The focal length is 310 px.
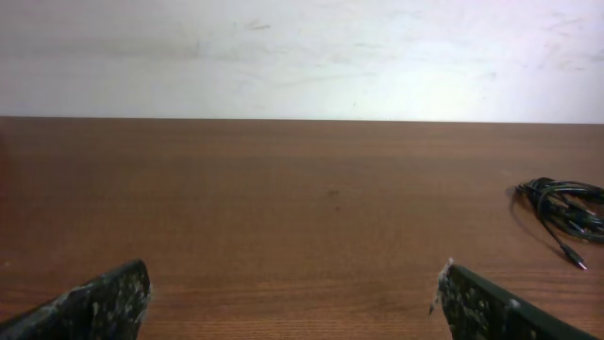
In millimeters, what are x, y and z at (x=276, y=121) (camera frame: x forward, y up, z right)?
(613, 98, -54)

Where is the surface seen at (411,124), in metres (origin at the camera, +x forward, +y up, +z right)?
(0.626, 0.095, 0.222)

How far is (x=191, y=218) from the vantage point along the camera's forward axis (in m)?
0.361

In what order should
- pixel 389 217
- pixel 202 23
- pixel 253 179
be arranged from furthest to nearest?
pixel 202 23 → pixel 253 179 → pixel 389 217

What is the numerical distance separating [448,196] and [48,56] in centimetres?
70.0

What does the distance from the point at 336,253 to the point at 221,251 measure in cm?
12.0

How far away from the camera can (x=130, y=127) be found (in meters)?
0.569

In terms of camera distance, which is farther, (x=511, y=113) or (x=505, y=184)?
(x=511, y=113)

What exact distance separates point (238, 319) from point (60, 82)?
575 millimetres

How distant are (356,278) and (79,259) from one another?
275 millimetres

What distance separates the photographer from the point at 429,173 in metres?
0.465

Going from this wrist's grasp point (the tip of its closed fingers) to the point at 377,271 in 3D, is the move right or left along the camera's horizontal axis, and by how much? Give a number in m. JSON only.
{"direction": "right", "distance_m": 0.074}

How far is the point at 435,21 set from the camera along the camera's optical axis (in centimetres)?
54.6

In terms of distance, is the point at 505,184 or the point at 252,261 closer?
the point at 252,261

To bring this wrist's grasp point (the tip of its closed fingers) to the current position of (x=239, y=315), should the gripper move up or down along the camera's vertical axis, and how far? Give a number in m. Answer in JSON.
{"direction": "down", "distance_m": 0.089}

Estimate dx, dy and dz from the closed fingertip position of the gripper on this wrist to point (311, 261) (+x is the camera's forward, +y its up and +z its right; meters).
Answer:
(0.217, -0.058, 0.010)

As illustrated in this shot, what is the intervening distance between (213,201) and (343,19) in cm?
38.7

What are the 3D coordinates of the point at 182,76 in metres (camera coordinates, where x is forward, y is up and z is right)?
(0.573, 0.176, -0.227)

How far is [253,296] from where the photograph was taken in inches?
10.84

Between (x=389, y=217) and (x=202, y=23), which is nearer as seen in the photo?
(x=389, y=217)

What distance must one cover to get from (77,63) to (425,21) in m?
0.629

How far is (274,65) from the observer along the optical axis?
22.58 inches

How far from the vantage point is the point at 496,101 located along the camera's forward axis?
628 millimetres

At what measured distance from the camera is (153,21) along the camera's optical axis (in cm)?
52.2

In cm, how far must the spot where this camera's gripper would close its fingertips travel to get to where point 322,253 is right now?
23.3

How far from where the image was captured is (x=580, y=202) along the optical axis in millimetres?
409

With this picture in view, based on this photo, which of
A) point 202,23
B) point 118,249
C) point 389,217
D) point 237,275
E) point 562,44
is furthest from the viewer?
point 562,44
